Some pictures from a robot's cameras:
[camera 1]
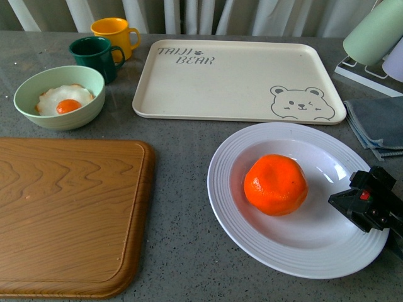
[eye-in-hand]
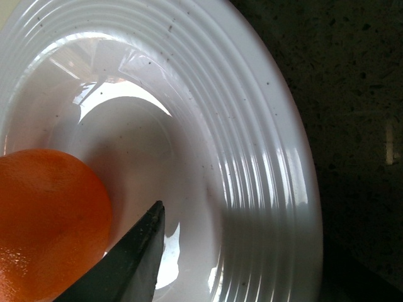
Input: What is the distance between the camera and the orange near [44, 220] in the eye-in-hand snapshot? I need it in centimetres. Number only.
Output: 10.0
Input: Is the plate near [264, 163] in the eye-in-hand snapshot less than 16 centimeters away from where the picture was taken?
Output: Yep.
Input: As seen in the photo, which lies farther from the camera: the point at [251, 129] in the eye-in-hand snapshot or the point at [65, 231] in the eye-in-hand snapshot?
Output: point at [65, 231] in the eye-in-hand snapshot
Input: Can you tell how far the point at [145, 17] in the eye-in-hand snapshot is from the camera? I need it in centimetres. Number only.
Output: 9.1
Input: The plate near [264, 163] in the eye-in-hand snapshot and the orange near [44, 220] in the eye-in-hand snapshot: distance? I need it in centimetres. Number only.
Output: 8.9
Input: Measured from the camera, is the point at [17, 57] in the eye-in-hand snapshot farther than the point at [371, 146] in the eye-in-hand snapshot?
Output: Yep.
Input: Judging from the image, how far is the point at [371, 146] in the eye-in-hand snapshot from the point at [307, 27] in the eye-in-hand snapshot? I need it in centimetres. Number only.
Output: 4.7
